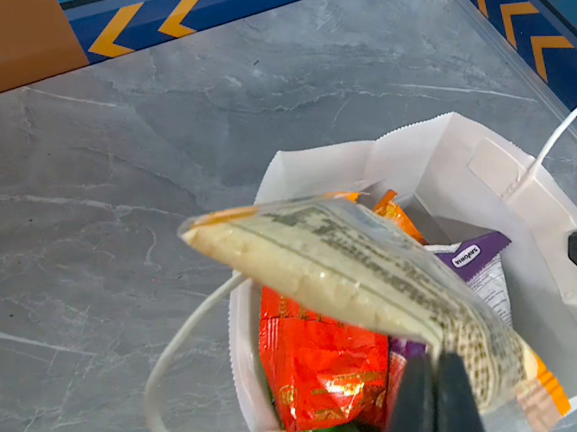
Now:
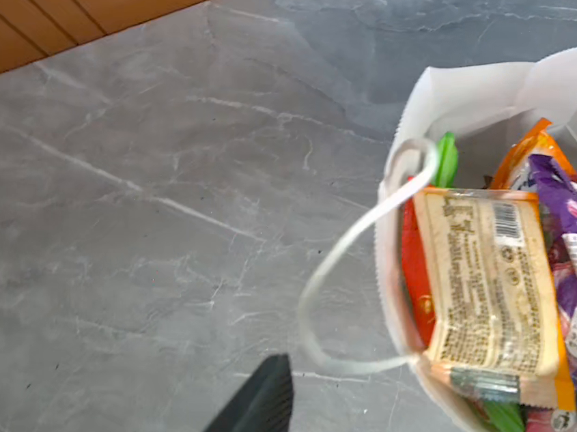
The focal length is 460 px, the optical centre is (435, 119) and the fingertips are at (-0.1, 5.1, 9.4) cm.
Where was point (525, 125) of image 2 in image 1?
[376, 197]
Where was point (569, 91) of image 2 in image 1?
[411, 163]
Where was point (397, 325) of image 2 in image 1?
[252, 409]
